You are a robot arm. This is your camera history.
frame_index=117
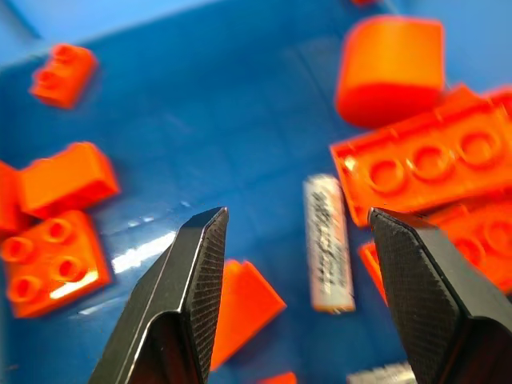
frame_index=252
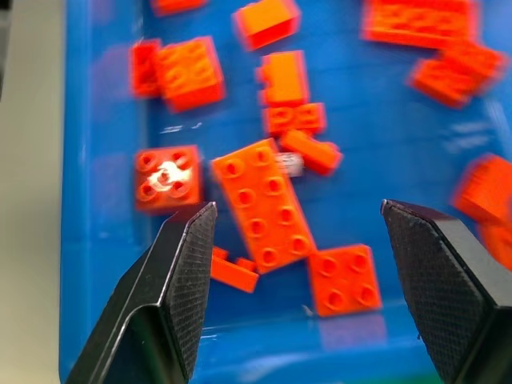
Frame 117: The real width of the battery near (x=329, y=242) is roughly 1.6 cm.
